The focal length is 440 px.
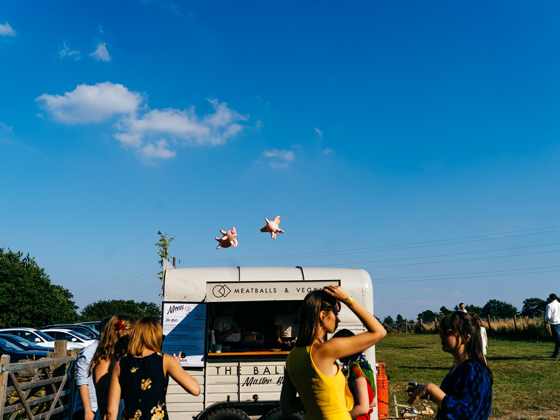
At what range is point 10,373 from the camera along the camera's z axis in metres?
6.16

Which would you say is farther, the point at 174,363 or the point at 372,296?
the point at 372,296

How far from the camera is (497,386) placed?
1054 centimetres

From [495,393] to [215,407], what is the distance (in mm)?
6649

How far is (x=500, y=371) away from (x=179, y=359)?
10.1m

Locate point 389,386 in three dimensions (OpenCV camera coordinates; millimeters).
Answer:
(2782, 4480, 11213)

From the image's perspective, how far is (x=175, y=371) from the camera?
3.25m

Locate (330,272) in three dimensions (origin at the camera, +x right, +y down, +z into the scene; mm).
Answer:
(845, 1047, 7339)

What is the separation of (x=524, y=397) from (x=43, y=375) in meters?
10.5

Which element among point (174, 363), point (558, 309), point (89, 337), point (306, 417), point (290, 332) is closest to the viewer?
point (306, 417)

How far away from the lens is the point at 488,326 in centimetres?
2707

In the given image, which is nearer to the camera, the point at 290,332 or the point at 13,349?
the point at 290,332

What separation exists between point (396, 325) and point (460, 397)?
1490 inches

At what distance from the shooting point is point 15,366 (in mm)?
6130

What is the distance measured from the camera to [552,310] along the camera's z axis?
43.1 ft

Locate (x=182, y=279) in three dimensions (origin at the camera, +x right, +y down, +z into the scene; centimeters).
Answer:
(-158, 113, 707)

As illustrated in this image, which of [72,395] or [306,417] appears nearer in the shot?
[306,417]

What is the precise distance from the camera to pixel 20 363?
6.23 m

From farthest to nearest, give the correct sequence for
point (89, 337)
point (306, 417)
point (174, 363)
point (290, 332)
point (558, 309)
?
point (89, 337) → point (558, 309) → point (290, 332) → point (174, 363) → point (306, 417)

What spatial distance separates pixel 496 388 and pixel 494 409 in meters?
1.98

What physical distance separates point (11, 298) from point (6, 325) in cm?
261

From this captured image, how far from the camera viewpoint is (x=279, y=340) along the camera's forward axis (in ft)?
24.7

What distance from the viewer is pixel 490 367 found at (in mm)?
13485
